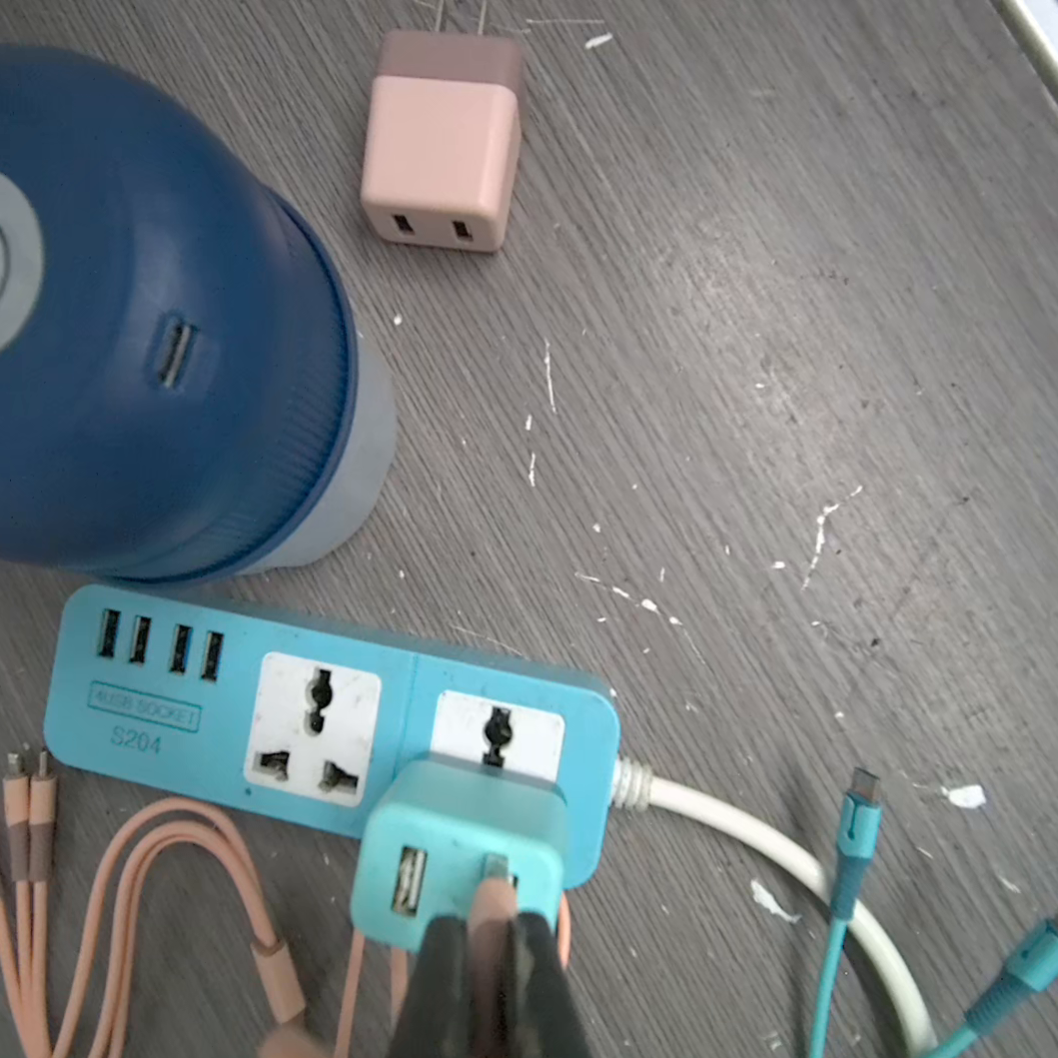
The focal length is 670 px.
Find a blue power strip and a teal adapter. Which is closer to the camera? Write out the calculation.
Blue power strip: at (164, 715), depth ≈ 18.0 cm
Teal adapter: at (433, 839), depth ≈ 12.5 cm
Depths: 12.5 < 18.0
Closer: teal adapter
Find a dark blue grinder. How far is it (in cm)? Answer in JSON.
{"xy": [122, 437], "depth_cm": 10.1}
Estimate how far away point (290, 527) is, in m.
0.14
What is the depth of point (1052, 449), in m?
0.18
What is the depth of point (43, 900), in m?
0.22
